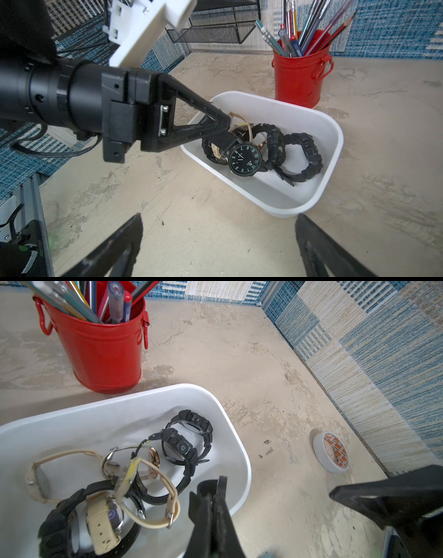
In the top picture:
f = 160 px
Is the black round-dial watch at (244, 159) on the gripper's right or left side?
Right.

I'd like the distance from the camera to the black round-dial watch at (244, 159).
20.2cm.

